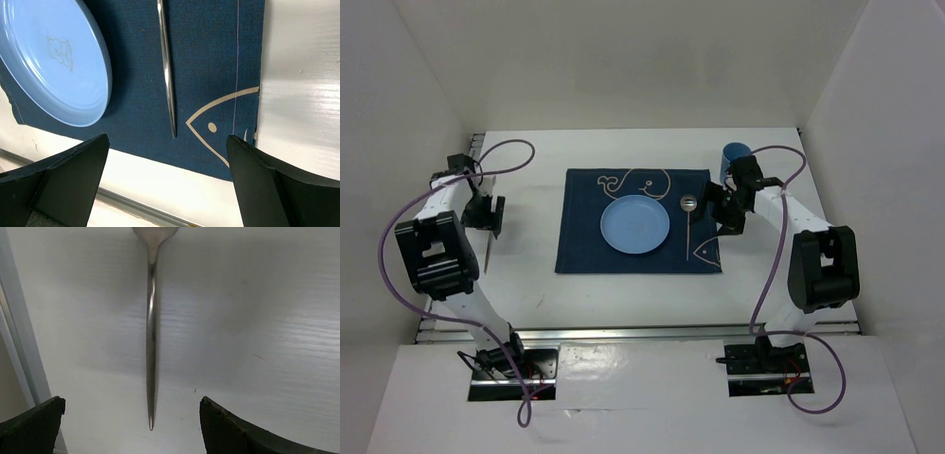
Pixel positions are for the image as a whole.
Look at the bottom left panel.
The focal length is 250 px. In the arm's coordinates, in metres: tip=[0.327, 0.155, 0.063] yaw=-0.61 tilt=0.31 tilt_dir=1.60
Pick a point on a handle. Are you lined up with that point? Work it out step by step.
Handle: at (151, 344)
Spot straight below the gripper: (145, 352)
Offset right in the picture ≈ 0.005 m
Offset up in the picture ≈ 0.007 m
Picture right, in the arm's axes = (cos(yaw), sin(yaw)) = (cos(-0.61), sin(-0.61)) = (0.820, -0.573)
Picture up, in the arm's axes = (-sin(yaw), cos(yaw)) = (0.573, 0.820)
Move = offset right * picture right + offset up * picture up = 0.005 * (0.820, -0.573) + 0.007 * (0.573, 0.820) = (0.008, 0.003) m
Target = tip + move = (0.327, 0.155) + (0.008, 0.003) = (0.335, 0.158) m
Length of the move = sqrt(0.008^2 + 0.003^2) = 0.009 m
Lined up (within 0.02 m)? 0.009 < 0.02, so yes
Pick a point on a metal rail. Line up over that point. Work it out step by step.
Metal rail: at (12, 331)
Spot straight below the gripper: (145, 352)
Offset right in the picture ≈ -0.123 m
Offset up in the picture ≈ -0.002 m
Picture right, in the arm's axes = (cos(yaw), sin(yaw)) = (cos(-0.61), sin(-0.61)) = (0.820, -0.573)
Picture up, in the arm's axes = (-sin(yaw), cos(yaw)) = (0.573, 0.820)
Move = offset right * picture right + offset up * picture up = -0.123 * (0.820, -0.573) + (-0.002) * (0.573, 0.820) = (-0.102, 0.069) m
Target = tip + move = (0.327, 0.155) + (-0.102, 0.069) = (0.225, 0.224) m
Length of the move = sqrt((-0.102)^2 + 0.069^2) = 0.123 m
Lined up before moving (within 0.02 m)? 0.123 >= 0.02, so no
